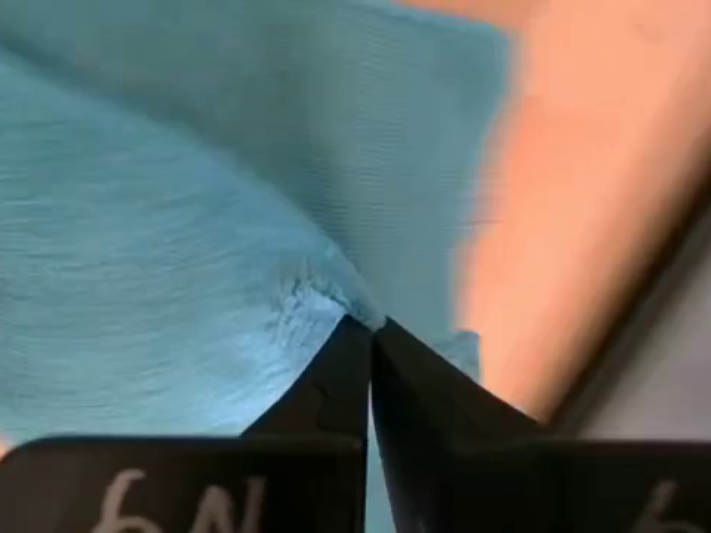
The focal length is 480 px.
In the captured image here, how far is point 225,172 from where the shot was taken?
0.131 m

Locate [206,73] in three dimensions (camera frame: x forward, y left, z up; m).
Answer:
(0.124, 0.039, 0.051)

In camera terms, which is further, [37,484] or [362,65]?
[362,65]

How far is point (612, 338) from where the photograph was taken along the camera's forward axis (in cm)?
22.4

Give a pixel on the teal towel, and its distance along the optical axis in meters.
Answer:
[301,296], 0.137 meters

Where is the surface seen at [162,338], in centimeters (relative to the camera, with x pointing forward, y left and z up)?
(13.7, 5.7, -2.1)

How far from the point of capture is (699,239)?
0.674 feet

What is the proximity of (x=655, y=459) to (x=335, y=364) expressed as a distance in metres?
0.053

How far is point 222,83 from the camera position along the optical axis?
12.6 centimetres

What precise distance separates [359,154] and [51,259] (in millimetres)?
91

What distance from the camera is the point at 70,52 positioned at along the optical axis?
0.114 meters

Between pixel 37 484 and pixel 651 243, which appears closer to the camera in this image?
pixel 37 484

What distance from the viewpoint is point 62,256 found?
126 millimetres

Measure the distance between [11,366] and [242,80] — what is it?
10.7 cm

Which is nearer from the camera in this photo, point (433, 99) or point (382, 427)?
point (382, 427)

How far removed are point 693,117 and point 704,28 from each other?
30 mm

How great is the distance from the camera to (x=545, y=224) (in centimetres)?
18.5

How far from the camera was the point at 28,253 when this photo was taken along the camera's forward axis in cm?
12.4
